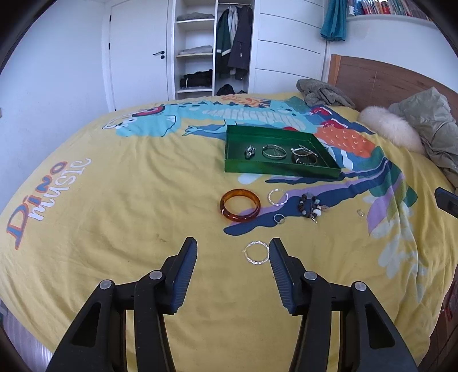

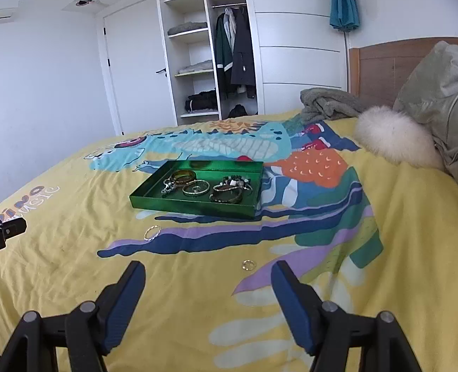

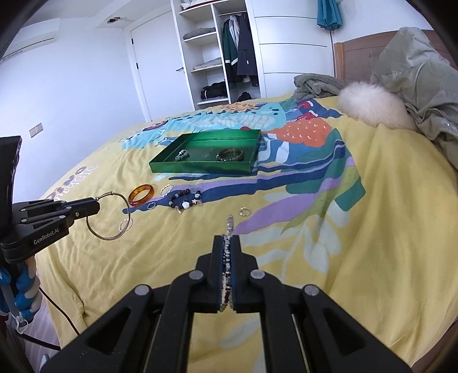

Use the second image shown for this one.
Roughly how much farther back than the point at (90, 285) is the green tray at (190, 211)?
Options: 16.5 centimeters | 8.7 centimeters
16.5 centimeters
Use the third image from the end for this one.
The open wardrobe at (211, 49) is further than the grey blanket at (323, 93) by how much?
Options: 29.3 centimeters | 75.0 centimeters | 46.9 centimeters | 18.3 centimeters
46.9 centimeters
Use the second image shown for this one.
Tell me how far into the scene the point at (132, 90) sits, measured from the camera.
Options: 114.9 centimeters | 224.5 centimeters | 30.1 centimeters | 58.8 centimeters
224.5 centimeters
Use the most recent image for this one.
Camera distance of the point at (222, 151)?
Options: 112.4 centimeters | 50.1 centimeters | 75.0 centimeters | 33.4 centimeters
50.1 centimeters
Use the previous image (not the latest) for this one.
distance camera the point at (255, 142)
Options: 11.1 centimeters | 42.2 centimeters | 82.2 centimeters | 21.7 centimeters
82.2 centimeters
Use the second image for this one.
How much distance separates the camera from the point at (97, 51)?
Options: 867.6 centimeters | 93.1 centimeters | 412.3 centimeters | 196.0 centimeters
196.0 centimeters
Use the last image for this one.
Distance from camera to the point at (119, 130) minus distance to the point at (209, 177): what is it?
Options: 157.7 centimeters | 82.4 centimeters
157.7 centimeters
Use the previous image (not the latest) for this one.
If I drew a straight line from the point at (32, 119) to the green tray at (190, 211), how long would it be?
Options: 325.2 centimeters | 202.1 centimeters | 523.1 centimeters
202.1 centimeters
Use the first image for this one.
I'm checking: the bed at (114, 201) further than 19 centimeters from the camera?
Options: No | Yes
Yes
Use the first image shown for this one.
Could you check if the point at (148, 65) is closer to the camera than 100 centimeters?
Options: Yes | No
No
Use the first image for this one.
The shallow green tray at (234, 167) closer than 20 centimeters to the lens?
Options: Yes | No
No
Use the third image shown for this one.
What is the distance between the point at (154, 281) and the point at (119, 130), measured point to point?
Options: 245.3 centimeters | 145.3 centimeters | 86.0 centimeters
245.3 centimeters
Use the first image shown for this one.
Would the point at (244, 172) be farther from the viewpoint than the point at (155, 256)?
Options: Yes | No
Yes
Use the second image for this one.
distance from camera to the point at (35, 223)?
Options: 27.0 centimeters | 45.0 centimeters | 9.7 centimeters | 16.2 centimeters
45.0 centimeters
